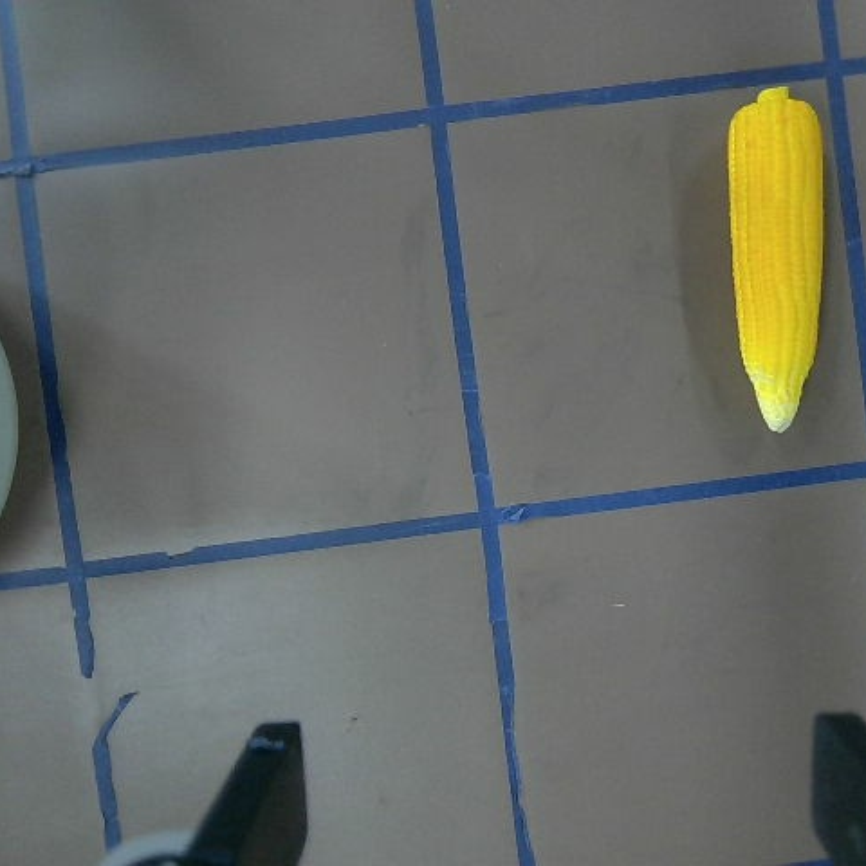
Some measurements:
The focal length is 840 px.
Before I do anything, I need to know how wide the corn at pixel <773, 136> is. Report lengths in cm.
4.6
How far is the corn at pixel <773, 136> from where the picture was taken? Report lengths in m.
0.448
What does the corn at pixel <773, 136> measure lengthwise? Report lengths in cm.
18.7
